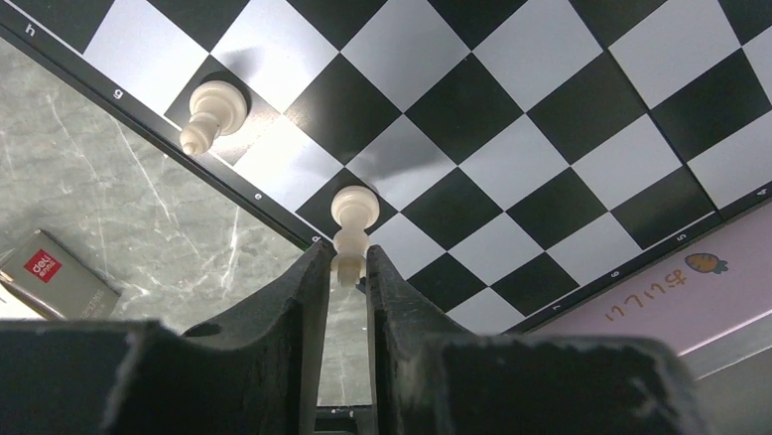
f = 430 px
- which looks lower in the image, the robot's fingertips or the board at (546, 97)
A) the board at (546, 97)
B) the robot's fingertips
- B) the robot's fingertips
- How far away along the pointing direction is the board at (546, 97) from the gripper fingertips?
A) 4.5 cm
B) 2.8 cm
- A) 4.5 cm
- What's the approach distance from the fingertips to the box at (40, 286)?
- 1.2 cm.
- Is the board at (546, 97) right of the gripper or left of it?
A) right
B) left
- A) right
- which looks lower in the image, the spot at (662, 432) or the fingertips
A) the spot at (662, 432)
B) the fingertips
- A) the spot at (662, 432)
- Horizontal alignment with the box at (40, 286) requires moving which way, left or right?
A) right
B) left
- B) left
